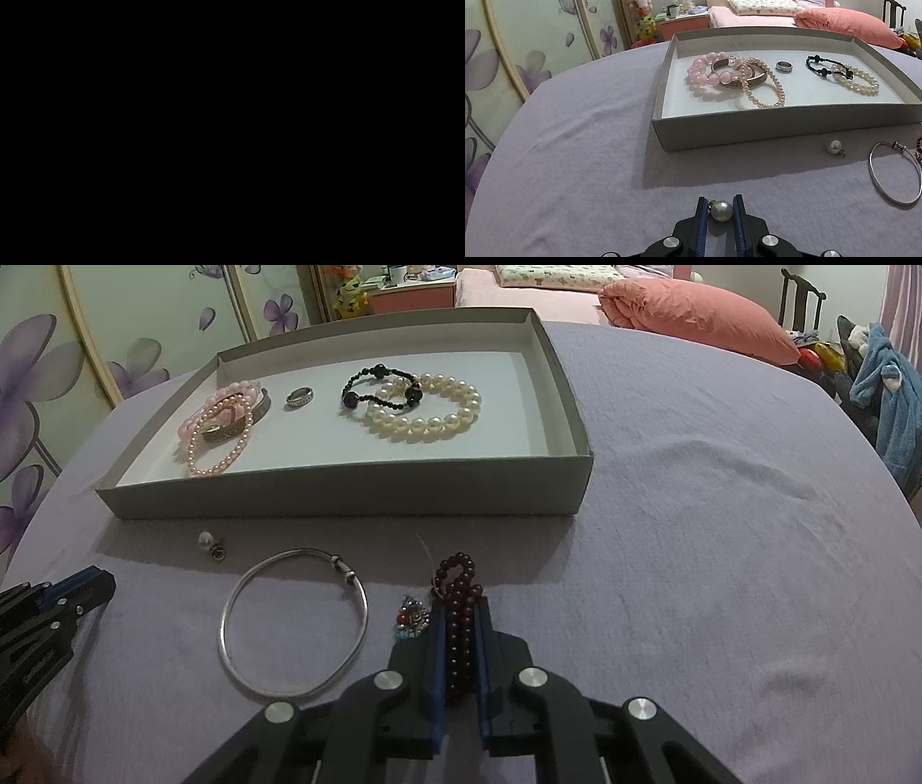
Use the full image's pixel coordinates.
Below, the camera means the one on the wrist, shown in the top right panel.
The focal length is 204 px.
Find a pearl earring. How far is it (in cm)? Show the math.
Position in the image: (721, 211)
Endpoints: (721, 200), (721, 222)
Size in pixels = 222 - 200 = 22 px
Real size ~ 1.3 cm
Depth = focal length * real size / size in pixels = 204 * 1.3 / 22 = 12.1 cm
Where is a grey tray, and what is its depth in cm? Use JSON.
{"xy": [786, 121], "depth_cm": 14.4}
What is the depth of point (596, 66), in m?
0.301
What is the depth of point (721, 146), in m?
0.158
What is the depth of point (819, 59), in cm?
24.0
